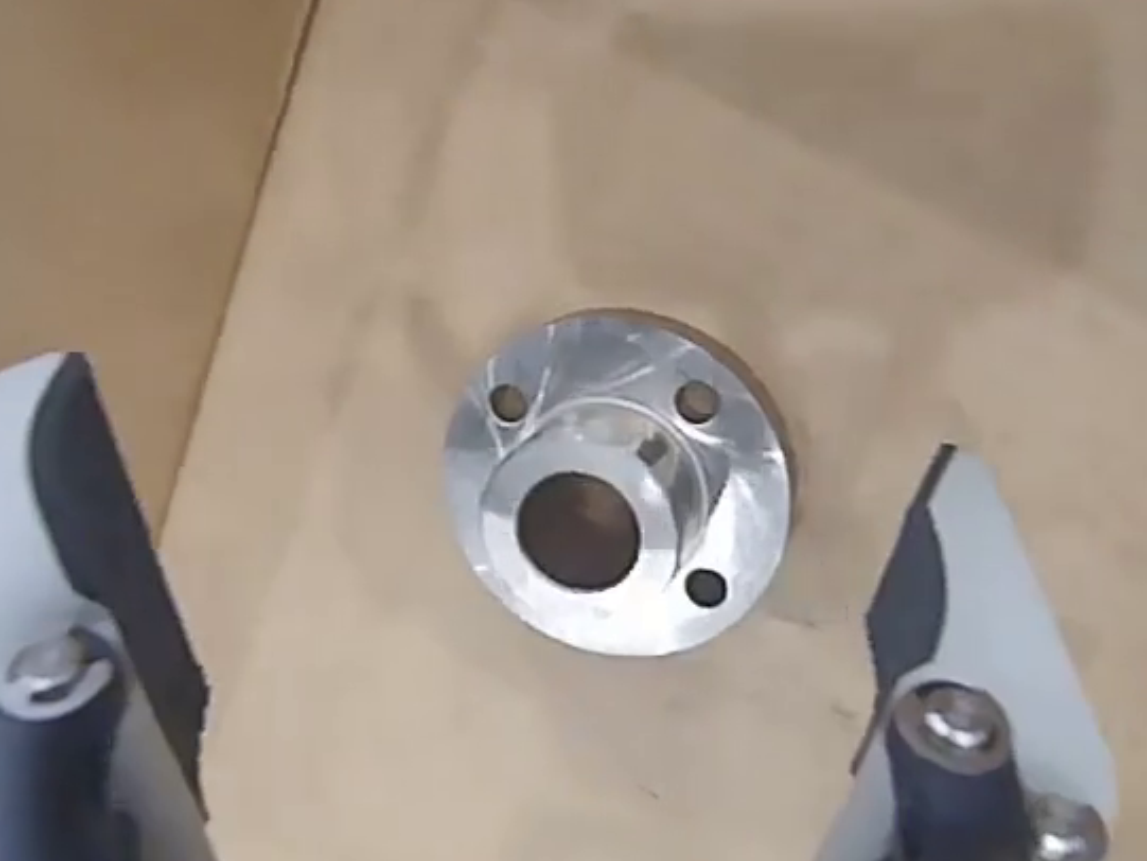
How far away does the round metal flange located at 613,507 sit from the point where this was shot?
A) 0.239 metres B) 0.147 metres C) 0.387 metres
B
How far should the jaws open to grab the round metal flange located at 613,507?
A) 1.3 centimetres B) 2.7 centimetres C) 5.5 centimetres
C
